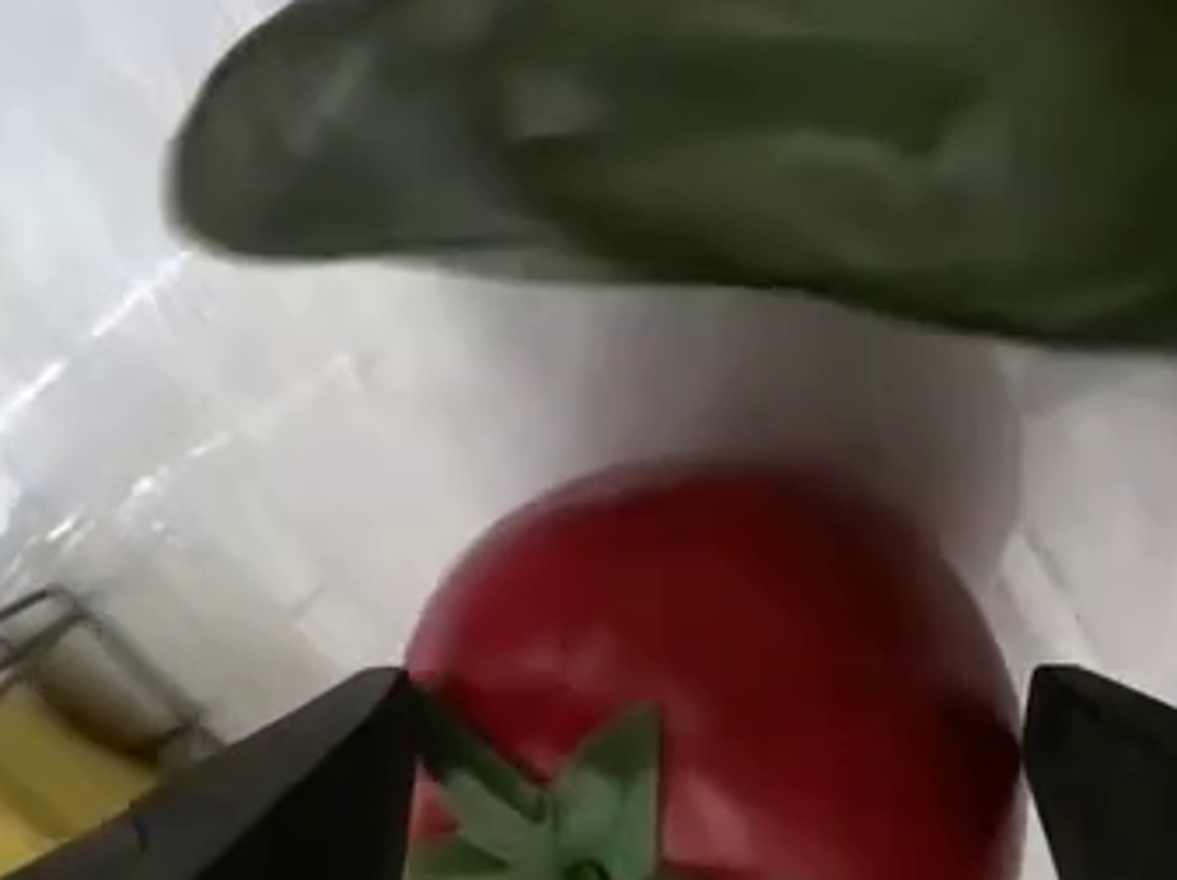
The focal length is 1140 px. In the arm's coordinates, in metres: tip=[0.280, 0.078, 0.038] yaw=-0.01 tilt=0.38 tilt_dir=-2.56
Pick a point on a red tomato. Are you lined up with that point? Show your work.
Red tomato: at (728, 766)
Going straight down, the gripper lands at: (720, 724)
Error right in the image ≈ 0.004 m
Error up in the image ≈ 0.008 m (measured parallel to the ground, though from here the point appears below the landing spot)
Image right, in the arm's axes = (cos(yaw), sin(yaw)) = (cos(-0.01), sin(-0.01)) = (1.000, -0.010)
Image up, in the arm's axes = (-sin(yaw), cos(yaw)) = (0.010, 1.000)
Move = error right * image right + error up * image up = 0.004 * (1.000, -0.010) + 0.008 * (0.010, 1.000) = (0.004, 0.008) m
Goal = tip + move = (0.280, 0.078) + (0.004, 0.008) = (0.284, 0.086) m
Length of the move = sqrt(0.004^2 + 0.008^2) = 0.009 m
Lined up (within 0.02 m)? 0.009 < 0.02, so yes
